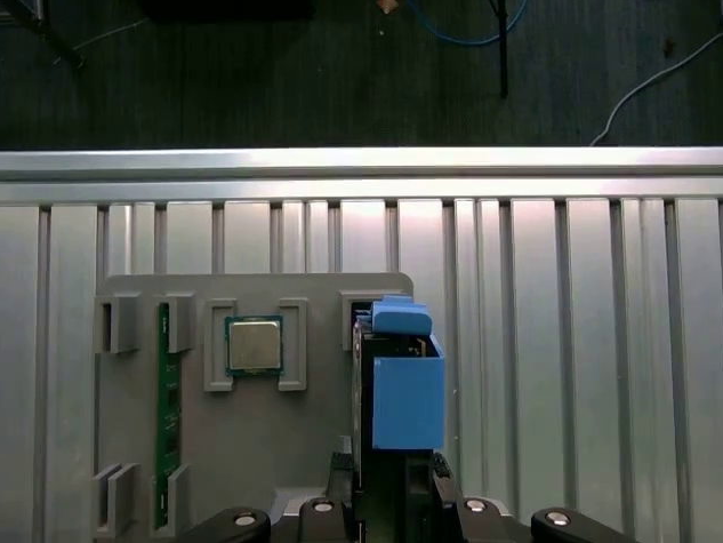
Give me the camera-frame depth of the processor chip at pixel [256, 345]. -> Depth: 11.2 in.
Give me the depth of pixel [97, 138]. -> Depth: 44.7 in.
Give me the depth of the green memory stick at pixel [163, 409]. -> Depth: 10.7 in.
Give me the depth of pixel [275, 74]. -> Depth: 45.2 in.
